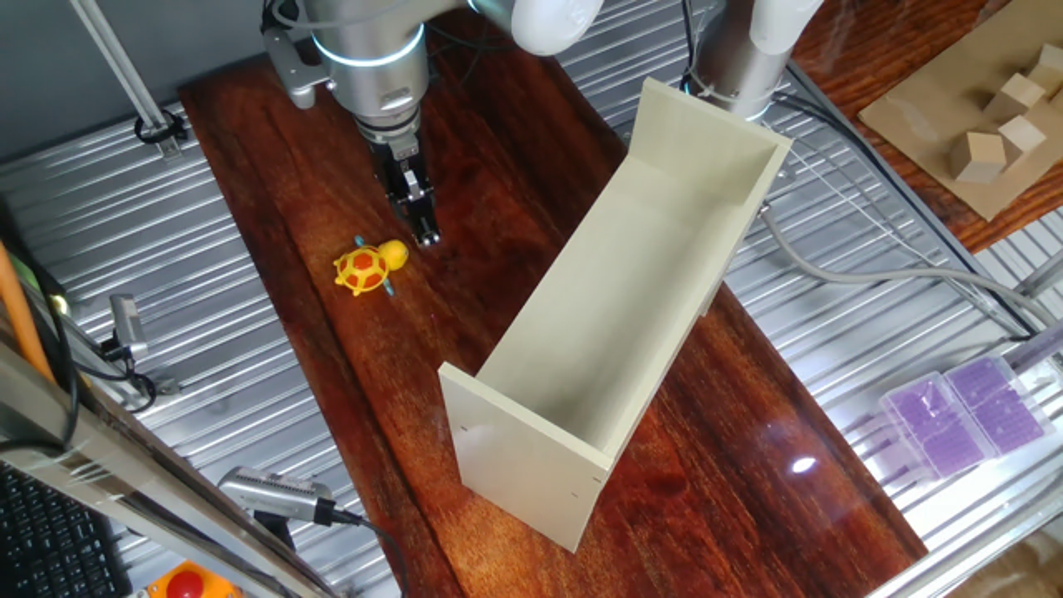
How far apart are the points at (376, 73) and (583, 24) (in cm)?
19.1
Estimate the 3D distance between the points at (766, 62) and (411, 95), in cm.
49.3
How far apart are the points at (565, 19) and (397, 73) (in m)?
0.17
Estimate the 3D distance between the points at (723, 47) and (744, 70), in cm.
4.1
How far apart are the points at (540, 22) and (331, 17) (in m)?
0.17
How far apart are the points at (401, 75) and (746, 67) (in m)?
0.49
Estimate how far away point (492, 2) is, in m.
0.63
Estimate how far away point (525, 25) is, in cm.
62.0
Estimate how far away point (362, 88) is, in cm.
70.5
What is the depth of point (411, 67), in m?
0.71
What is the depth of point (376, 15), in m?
0.63
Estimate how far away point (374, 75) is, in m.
0.69
